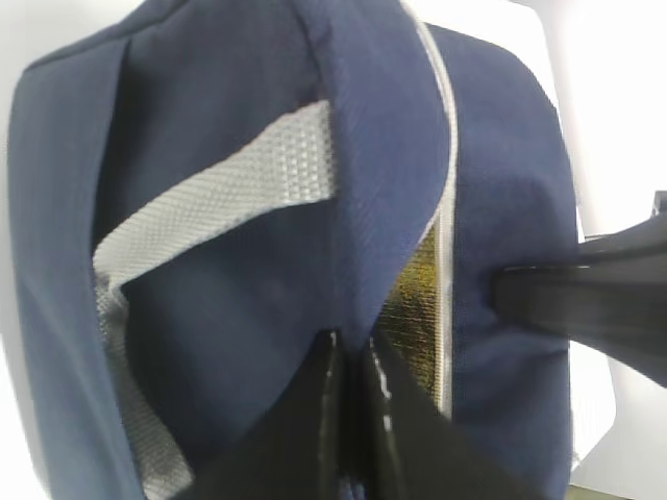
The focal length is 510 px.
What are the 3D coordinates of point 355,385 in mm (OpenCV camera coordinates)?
(4, 29, 97)

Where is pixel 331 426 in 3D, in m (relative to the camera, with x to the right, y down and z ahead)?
(0.000, 0.030, 0.079)

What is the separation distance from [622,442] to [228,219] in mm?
737

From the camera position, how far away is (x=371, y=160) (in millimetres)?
97

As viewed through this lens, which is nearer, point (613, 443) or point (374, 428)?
point (374, 428)

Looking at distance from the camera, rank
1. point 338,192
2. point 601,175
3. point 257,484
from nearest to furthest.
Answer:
1. point 257,484
2. point 338,192
3. point 601,175

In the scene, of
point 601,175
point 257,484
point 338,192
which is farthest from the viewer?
point 601,175

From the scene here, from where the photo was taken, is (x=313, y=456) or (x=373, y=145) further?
(x=373, y=145)

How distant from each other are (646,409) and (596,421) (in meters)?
0.081

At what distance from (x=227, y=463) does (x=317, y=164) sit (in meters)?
0.052

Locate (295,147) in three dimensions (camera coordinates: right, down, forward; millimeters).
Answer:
(-7, -16, 95)

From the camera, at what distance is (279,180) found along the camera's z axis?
9.8cm

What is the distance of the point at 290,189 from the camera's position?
3.82 inches

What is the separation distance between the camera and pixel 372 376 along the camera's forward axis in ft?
0.303

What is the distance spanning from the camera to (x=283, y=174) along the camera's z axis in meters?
0.097

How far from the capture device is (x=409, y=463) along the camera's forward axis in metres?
0.069

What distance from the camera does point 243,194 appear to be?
0.102 meters

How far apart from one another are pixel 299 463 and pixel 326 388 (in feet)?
0.067

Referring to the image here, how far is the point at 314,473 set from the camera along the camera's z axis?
6.6 cm

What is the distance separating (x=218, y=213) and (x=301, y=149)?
0.081ft

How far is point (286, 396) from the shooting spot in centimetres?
8.8
